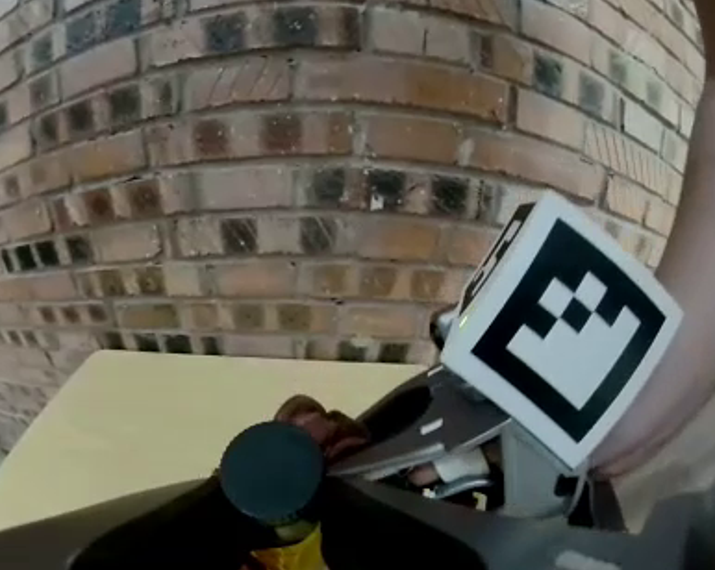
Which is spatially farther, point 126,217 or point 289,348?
point 289,348

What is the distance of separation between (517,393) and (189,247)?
1.254 feet

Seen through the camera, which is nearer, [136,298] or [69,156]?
[69,156]

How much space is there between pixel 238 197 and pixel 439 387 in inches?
12.02

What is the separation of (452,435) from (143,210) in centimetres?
40.9

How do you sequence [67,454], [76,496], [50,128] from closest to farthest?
[76,496] → [67,454] → [50,128]

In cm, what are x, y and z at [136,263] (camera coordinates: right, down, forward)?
(-31.4, -4.7, 32.7)

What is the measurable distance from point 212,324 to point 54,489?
1.050 ft

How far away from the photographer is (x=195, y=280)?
355 mm

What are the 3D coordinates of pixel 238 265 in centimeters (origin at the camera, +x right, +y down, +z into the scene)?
(-15.9, -3.1, 35.9)

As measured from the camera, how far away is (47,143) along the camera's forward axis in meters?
0.228

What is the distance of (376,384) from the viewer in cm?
41.0

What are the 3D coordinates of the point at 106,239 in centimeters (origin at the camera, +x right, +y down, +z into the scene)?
(-35.0, -8.7, 30.3)

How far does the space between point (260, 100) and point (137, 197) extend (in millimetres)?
196

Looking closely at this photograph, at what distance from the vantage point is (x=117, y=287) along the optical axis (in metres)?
0.334

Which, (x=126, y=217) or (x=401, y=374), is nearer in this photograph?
(x=126, y=217)

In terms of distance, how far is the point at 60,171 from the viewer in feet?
0.814

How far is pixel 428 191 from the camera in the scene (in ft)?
1.178

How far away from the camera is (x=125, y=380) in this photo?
0.315 m

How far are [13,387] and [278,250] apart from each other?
877 mm

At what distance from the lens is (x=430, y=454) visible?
0.348 ft

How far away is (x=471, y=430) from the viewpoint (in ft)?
0.333

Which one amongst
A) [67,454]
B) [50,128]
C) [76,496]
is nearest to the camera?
[76,496]
